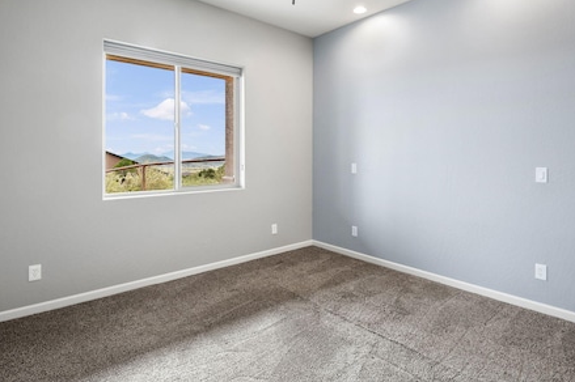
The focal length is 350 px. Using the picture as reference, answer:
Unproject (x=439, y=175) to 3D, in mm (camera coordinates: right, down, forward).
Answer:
(1469, -154, 3265)

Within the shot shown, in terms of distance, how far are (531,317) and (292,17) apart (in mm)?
3625

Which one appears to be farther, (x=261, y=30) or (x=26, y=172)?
(x=261, y=30)

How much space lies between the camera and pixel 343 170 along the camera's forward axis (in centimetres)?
423

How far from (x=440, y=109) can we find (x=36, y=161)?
3442mm

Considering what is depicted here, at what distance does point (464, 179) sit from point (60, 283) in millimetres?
3495

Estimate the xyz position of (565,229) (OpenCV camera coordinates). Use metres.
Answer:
(2.07, 0.28, 2.50)

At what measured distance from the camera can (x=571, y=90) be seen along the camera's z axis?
2.38 metres

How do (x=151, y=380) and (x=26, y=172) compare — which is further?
(x=26, y=172)

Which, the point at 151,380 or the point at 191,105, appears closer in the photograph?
the point at 151,380

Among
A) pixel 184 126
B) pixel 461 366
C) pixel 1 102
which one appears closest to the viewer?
pixel 461 366

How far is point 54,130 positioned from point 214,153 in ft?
4.97

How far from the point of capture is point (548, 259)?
2608mm

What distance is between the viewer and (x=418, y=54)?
10.9 ft

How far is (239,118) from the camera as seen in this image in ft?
13.2

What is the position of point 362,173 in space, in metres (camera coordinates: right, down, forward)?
(0.88, -0.22, 4.01)

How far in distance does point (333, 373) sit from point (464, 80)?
261cm

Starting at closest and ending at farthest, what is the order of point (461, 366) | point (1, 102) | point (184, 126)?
point (461, 366), point (1, 102), point (184, 126)

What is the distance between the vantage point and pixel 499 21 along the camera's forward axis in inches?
107

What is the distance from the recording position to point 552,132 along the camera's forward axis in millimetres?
2498

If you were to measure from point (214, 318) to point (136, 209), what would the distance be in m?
1.26

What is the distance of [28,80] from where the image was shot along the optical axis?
2.71 m

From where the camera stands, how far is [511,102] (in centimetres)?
271
